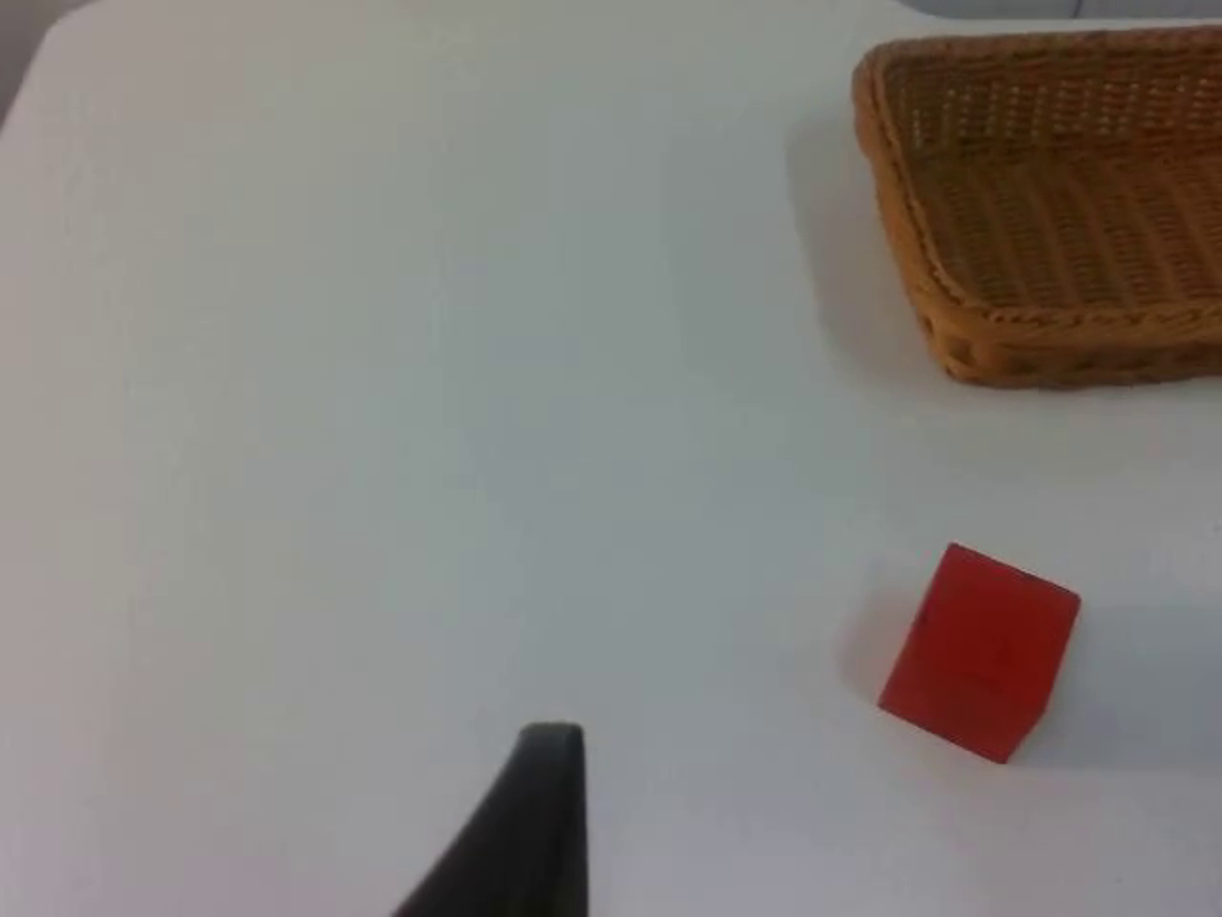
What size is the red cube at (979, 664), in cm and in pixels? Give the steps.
True size ≈ 6.6 cm
Endpoints: (946, 738), (1021, 571)
Apparent size = √((1021 - 946)² + (738 - 571)²) = 183 px
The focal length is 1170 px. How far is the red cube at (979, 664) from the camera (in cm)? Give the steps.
Depth = focal length · true size / apparent size = 1170 · 6.6 / 183 = 42.2 cm
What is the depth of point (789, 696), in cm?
43.8
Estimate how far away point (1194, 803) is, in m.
0.416
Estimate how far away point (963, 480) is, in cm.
49.7
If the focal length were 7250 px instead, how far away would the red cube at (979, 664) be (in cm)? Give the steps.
Depth = focal length · true size / apparent size = 7250 · 6.6 / 183 = 261.5 cm
